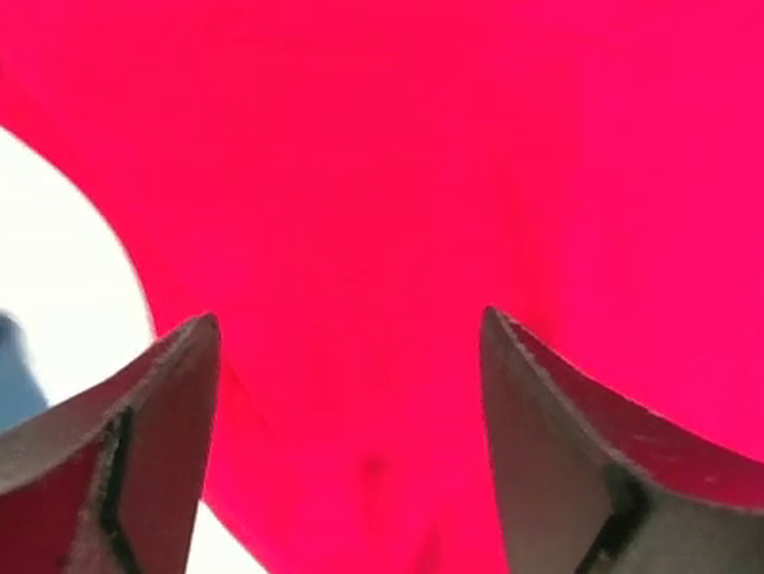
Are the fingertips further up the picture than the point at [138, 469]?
yes

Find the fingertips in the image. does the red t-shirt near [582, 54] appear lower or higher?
higher

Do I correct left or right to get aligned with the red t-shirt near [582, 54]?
right

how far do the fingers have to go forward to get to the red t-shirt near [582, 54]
roughly 15.5 centimeters

